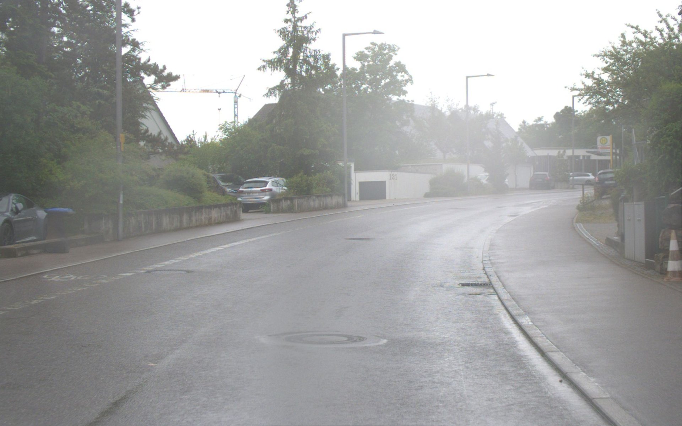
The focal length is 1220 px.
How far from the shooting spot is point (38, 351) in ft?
37.3

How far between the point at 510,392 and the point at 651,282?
31.6 feet

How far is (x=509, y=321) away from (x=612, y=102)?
10.4m

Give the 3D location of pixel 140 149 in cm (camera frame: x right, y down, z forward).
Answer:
(-518, -153, 3172)

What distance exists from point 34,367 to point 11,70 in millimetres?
21127

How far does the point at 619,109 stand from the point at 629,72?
0.74 metres

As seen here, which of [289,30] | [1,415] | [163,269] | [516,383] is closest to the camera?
[1,415]

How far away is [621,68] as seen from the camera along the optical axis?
23594mm

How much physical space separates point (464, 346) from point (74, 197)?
60.6 feet

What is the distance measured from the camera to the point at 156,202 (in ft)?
111

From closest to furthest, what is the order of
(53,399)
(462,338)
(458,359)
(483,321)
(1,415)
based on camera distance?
1. (1,415)
2. (53,399)
3. (458,359)
4. (462,338)
5. (483,321)

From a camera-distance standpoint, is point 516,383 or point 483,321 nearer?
point 516,383

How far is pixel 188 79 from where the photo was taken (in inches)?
1498

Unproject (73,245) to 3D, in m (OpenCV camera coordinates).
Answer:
(-5.49, 0.77, 25.21)

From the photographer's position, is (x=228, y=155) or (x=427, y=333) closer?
(x=427, y=333)

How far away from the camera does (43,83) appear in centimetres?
2954

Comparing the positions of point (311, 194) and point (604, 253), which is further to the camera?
point (311, 194)

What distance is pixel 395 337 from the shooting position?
1283cm

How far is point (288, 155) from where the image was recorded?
188 ft

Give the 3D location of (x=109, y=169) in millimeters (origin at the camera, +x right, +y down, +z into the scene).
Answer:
(-5605, -952, 29705)

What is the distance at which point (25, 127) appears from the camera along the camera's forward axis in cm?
2943

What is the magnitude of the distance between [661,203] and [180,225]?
1606cm

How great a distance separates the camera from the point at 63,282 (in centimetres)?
1931
